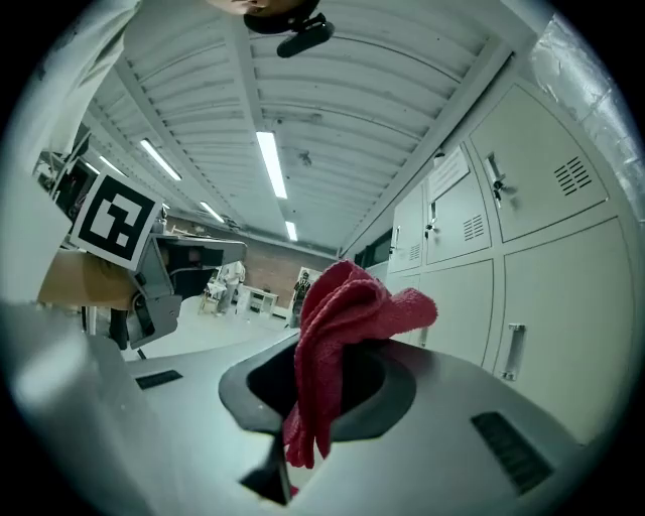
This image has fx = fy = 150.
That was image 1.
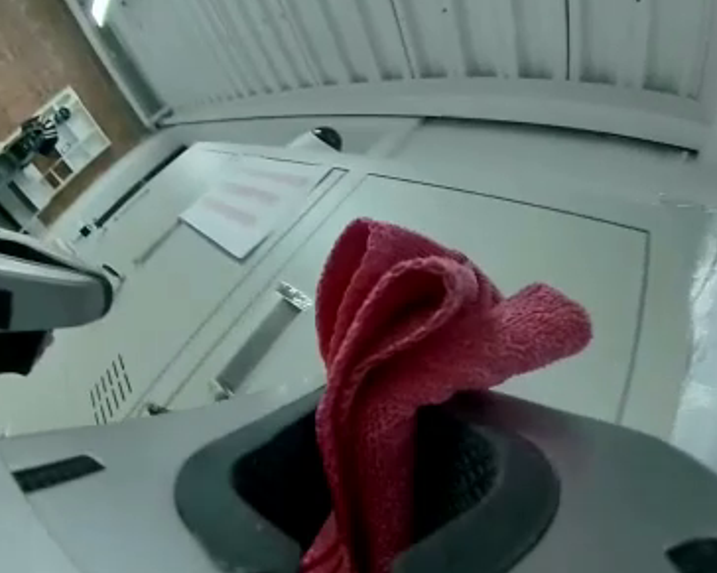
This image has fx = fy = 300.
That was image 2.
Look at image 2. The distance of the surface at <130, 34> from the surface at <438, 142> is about 4.55 m.
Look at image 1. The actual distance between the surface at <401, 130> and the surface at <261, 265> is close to 4.88 m.
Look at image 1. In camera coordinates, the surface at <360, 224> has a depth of 3.35 m.
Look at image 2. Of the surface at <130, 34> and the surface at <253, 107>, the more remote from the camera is the surface at <130, 34>.
